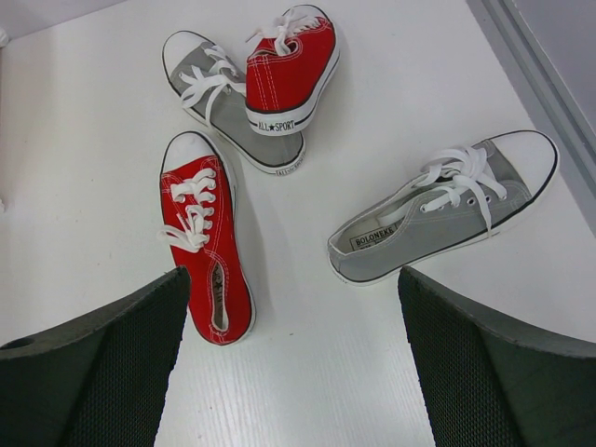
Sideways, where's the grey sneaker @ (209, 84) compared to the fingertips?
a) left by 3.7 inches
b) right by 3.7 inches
a

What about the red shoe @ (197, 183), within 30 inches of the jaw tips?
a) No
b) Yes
b

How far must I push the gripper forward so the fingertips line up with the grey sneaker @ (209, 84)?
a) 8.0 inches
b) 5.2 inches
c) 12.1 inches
c

